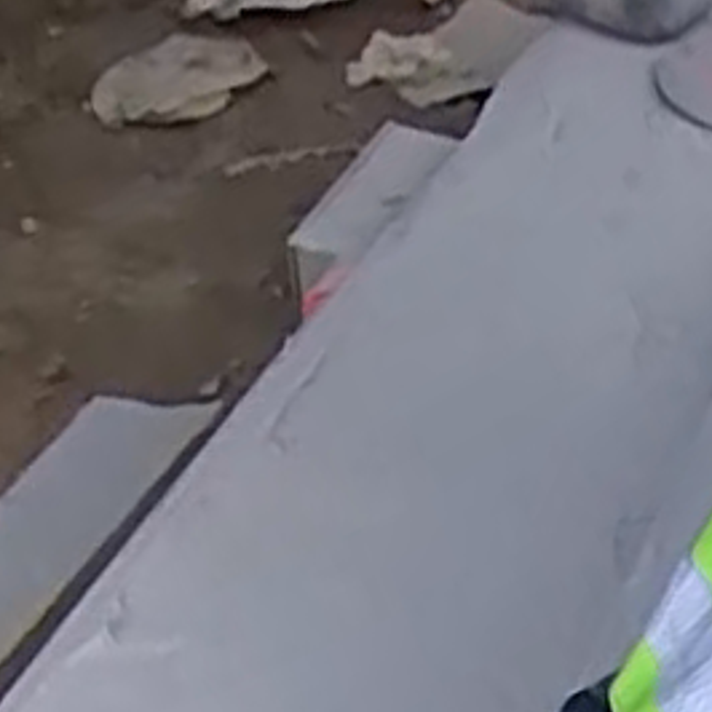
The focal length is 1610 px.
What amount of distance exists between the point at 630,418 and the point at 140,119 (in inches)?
21.46

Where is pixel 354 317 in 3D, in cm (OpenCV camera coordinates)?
(0.0, -1.6, 66.3)

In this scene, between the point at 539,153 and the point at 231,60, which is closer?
the point at 539,153

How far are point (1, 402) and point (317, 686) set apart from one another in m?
0.396

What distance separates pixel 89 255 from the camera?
0.955 m

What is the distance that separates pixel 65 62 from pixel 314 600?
0.701 meters

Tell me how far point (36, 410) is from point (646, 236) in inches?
13.28

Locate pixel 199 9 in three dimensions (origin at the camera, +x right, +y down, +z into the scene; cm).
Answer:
(-11.0, -24.6, 118.0)

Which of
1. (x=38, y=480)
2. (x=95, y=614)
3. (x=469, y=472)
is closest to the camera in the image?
(x=95, y=614)

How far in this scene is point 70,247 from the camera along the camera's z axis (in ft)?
3.180

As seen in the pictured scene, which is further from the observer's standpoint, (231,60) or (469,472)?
(231,60)

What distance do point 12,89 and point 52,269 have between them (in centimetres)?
22.5

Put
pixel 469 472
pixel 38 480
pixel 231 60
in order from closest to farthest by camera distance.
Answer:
pixel 469 472 → pixel 38 480 → pixel 231 60

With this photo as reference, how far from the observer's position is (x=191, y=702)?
1.650 feet

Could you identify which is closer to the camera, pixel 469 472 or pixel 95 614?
pixel 95 614

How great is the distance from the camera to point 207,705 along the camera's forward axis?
0.500 metres

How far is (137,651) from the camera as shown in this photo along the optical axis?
20.45 inches

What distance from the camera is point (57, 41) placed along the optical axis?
1.162m

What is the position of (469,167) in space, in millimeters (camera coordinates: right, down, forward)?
(54, -89, 769)

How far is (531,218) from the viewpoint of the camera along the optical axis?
714mm

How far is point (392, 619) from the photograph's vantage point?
530 mm

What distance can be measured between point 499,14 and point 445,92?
0.278 feet

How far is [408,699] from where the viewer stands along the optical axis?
496mm
